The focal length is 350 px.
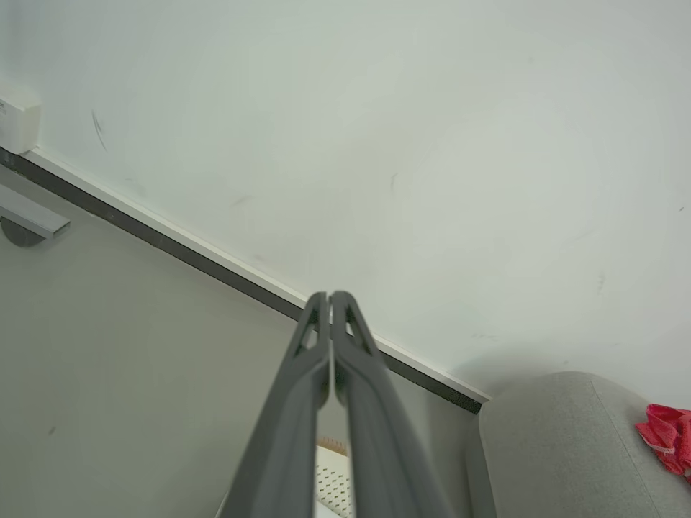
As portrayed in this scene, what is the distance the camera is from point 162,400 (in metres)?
0.495

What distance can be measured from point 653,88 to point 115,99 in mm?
787

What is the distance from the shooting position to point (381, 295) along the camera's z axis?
71.6cm

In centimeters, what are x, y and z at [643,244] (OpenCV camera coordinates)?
(50.5, -2.5, 61.1)

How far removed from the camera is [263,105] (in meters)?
0.533

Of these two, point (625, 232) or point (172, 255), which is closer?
point (625, 232)

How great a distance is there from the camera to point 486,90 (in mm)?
505

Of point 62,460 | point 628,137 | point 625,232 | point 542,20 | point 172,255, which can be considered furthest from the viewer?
point 172,255

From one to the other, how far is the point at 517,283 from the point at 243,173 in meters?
0.538

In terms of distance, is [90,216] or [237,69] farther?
[90,216]

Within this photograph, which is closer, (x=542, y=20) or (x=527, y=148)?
(x=542, y=20)

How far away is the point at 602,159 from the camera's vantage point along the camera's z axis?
544 mm

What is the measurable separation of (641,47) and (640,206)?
238mm

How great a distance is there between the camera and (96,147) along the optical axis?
0.583 metres

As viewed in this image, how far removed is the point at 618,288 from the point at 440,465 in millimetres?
483

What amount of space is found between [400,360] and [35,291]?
69.6cm

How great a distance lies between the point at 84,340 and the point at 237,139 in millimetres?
390

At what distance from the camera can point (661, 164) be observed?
1.772 ft

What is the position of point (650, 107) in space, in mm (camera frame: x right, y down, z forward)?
(422, -210, 502)

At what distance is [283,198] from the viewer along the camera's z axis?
2.013 ft

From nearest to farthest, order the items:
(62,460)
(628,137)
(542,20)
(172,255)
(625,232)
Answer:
(62,460) → (542,20) → (628,137) → (625,232) → (172,255)

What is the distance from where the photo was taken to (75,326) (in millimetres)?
495

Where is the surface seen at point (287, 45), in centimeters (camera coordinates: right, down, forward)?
(-8.1, -29.7, 49.0)
